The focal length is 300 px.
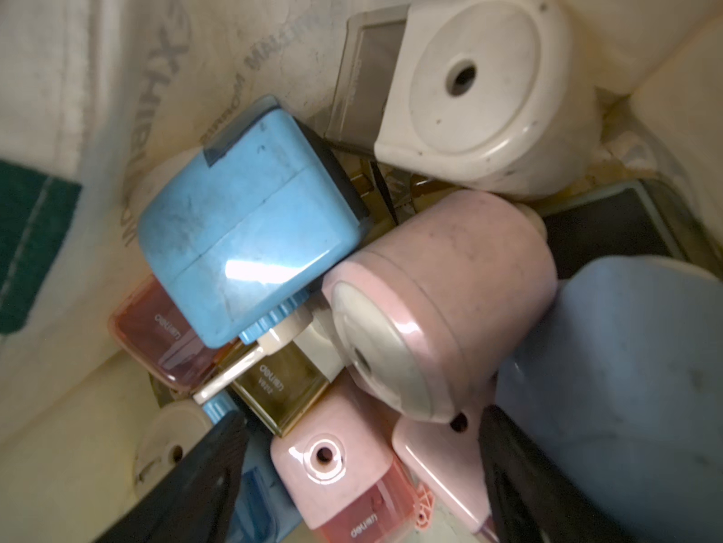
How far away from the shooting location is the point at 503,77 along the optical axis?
79mm

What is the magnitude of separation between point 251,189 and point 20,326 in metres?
0.07

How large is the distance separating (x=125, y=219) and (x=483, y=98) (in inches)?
5.19

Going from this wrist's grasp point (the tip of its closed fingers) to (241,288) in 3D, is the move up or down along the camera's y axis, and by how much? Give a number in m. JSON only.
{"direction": "up", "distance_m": 0.042}

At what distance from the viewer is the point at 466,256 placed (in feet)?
0.28

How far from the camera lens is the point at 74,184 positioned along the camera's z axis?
0.245 ft

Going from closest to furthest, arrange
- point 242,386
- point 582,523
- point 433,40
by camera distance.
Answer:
point 582,523
point 433,40
point 242,386

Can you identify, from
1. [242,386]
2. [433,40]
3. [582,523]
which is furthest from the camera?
[242,386]

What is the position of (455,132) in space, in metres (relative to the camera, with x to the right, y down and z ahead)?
(0.027, -0.038, 0.088)

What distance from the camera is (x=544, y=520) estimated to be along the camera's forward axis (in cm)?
7.6

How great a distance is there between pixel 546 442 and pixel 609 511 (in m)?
0.02

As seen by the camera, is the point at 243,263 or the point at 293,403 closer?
the point at 243,263

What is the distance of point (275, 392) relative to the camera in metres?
0.15

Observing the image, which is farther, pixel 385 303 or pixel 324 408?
pixel 324 408

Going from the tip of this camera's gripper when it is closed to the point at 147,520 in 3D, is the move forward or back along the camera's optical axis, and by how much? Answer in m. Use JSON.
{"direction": "back", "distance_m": 0.030}

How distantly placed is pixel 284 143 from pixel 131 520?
9.7 cm

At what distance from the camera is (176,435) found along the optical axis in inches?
6.07

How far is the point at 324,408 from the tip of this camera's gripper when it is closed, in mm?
64

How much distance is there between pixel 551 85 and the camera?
7.4 centimetres

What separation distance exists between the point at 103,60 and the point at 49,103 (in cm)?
1.5

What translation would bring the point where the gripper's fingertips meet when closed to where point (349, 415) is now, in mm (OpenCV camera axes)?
(-7, 20, 58)

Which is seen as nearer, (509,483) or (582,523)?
(582,523)

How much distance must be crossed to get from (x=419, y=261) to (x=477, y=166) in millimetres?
31

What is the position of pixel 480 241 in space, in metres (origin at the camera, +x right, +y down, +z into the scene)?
(0.034, -0.008, 0.088)

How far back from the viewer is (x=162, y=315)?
14.9 centimetres

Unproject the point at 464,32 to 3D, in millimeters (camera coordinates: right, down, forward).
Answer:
(30, -65, 86)

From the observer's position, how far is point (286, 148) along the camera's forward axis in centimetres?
9.8
